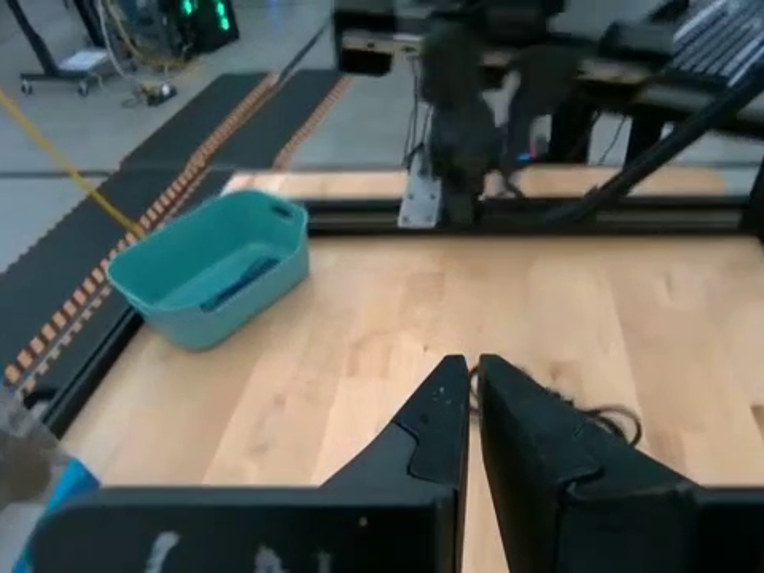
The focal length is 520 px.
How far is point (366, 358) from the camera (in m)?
0.526
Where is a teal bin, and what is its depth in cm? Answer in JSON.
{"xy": [207, 271], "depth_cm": 64.7}
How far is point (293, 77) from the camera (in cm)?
365.0
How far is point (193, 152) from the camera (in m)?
2.865
